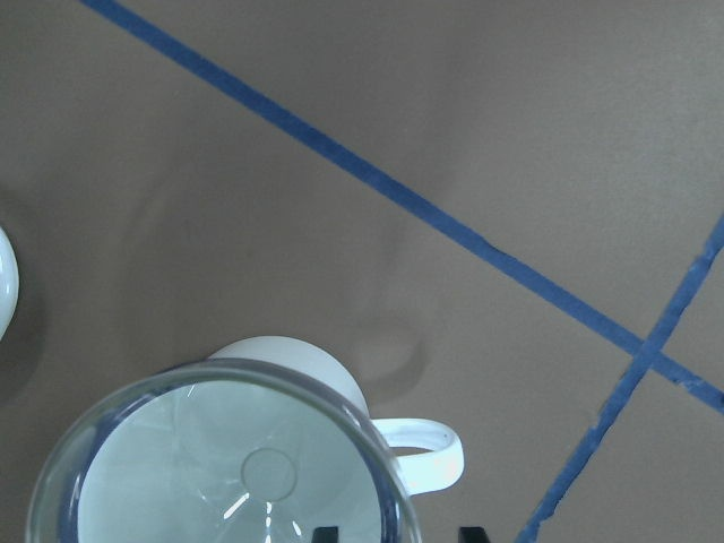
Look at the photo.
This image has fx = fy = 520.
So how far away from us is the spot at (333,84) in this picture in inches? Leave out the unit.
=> 10.1
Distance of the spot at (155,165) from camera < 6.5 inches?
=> No.
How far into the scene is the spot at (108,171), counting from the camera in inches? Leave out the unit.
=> 10.1
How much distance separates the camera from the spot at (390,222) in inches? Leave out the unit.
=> 10.2
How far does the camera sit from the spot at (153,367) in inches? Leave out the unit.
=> 10.2
